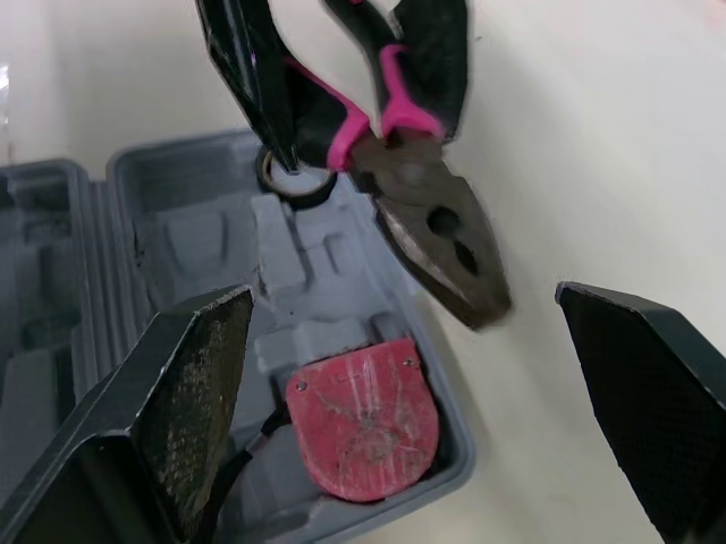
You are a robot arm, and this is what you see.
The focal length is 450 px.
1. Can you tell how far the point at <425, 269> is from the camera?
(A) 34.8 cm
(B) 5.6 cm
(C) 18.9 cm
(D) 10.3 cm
(D)
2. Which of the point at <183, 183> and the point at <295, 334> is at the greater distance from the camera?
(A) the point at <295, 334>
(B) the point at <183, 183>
(B)
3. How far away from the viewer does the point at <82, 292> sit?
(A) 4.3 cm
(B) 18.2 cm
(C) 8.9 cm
(B)
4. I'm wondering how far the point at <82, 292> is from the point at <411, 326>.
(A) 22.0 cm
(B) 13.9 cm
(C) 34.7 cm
(B)
